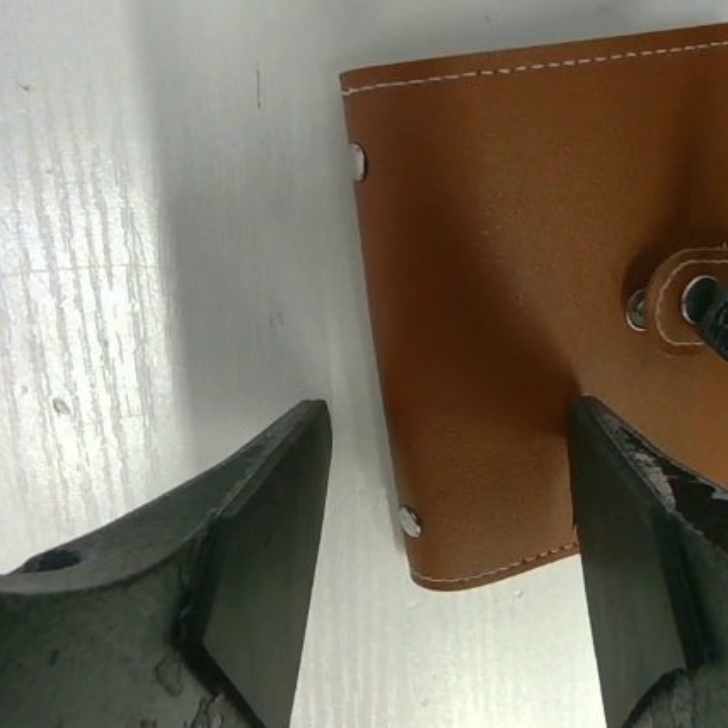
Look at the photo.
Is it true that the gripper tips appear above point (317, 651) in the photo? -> Yes.
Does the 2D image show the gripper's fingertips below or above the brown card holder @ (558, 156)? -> Below.
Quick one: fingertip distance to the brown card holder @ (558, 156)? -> 55 millimeters.
